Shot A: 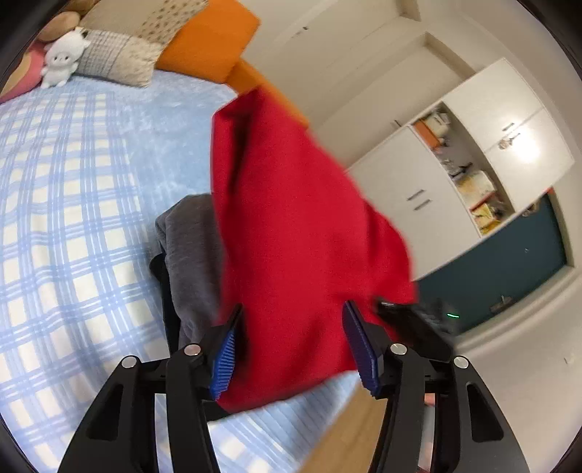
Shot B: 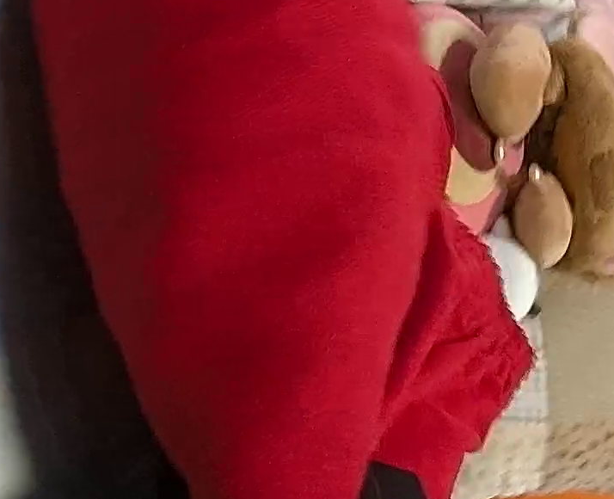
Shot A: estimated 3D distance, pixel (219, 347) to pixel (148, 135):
46.2 cm.
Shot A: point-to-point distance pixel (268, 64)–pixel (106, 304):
169.6 cm.
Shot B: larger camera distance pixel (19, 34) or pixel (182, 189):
Pixel (19, 34).
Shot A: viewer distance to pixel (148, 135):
34.2 cm.
